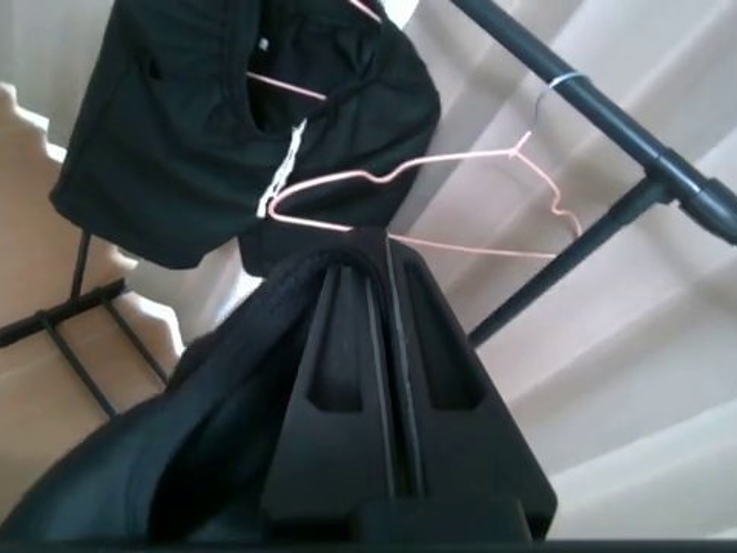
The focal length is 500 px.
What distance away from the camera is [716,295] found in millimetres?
641

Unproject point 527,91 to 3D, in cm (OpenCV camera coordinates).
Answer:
(20.0, -23.3, 63.8)

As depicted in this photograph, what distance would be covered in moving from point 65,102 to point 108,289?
59.8 cm

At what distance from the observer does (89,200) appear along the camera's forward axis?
70.9cm

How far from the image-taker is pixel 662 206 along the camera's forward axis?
604 mm

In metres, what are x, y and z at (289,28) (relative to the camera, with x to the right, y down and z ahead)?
(-0.097, -0.305, 0.606)

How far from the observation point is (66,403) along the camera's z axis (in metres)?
1.16

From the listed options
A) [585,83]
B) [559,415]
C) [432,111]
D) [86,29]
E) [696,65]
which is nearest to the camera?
[585,83]

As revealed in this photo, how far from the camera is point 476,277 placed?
2.691ft

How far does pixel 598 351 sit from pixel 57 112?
5.375 feet

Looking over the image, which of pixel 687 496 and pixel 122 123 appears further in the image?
pixel 687 496

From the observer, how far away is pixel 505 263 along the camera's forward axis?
30.47 inches

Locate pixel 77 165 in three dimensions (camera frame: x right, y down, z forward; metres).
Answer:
(-0.406, -0.156, 0.669)

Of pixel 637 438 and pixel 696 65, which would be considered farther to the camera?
pixel 637 438

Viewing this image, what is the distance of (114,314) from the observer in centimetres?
135.8

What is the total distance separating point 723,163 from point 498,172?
0.26 m

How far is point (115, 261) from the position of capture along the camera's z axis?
1.47m

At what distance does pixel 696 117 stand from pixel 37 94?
177.8 centimetres

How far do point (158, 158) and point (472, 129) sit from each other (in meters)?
0.43

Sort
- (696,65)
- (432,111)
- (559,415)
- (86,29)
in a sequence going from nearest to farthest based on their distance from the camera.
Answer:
(696,65) < (432,111) < (559,415) < (86,29)

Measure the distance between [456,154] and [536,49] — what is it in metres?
0.27

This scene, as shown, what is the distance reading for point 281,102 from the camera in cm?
65.2

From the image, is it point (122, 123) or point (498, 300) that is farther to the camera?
point (498, 300)
